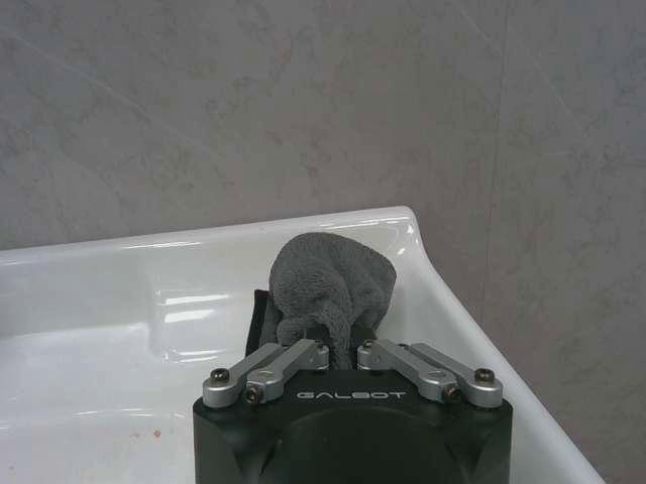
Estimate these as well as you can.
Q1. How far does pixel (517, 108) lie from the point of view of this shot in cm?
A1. Around 31.9cm

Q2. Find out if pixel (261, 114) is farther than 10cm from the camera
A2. Yes

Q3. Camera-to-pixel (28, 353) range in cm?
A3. Around 30.5cm

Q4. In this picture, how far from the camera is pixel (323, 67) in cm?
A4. Around 29.2cm

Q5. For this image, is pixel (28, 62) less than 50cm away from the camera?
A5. Yes

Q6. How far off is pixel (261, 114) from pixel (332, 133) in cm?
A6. Around 5.7cm

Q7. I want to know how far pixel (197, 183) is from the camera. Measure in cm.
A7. Around 31.8cm

